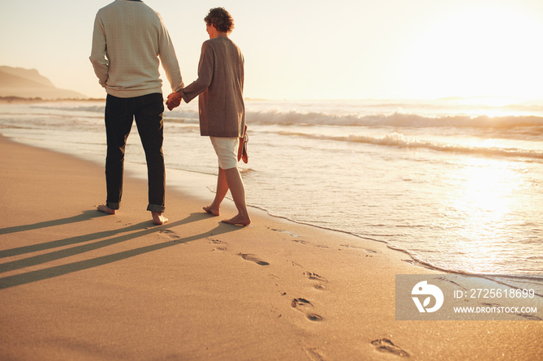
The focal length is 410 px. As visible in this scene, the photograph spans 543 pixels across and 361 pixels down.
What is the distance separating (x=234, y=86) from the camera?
348 cm

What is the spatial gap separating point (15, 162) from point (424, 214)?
5.58 m

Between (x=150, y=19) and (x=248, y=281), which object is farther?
(x=150, y=19)

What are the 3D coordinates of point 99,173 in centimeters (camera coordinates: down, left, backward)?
(-10, 238, -560)

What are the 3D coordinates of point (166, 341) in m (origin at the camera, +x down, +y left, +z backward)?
(0.64, 0.42, -1.61)

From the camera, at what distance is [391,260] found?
2.73 m

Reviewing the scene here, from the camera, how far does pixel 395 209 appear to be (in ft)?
13.2

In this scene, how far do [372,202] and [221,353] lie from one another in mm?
3025

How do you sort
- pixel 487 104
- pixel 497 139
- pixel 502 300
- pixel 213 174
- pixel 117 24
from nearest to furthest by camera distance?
pixel 502 300 < pixel 117 24 < pixel 213 174 < pixel 497 139 < pixel 487 104

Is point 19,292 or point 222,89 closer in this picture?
point 19,292

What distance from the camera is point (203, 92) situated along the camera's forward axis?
341 centimetres

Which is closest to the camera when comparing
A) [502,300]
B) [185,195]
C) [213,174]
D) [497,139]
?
[502,300]

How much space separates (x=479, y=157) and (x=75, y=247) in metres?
7.60

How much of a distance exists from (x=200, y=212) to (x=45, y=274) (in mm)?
1826

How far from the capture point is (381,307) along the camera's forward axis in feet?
6.68

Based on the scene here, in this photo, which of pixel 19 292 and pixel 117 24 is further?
pixel 117 24

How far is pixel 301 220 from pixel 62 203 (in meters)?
2.26

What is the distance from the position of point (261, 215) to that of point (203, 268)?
1484 mm

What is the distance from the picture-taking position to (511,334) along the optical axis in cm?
182

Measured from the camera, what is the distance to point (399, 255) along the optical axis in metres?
2.83

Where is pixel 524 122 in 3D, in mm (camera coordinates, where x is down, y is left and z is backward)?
(-1833, -8052, -13026)

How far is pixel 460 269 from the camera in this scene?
2.57 meters

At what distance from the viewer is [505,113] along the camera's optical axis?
1575 cm
